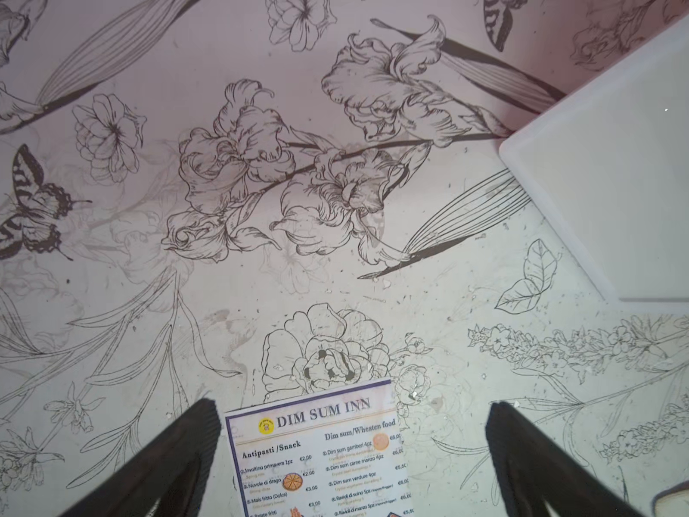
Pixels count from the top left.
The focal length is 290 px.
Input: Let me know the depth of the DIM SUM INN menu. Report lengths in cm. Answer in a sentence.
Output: Seen from the camera, the DIM SUM INN menu lies at a depth of 24.1 cm.
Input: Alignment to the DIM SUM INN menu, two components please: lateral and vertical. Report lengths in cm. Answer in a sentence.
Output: The horizontal and vertical correction to target the DIM SUM INN menu is 2.7 cm to the left and 16.2 cm down.
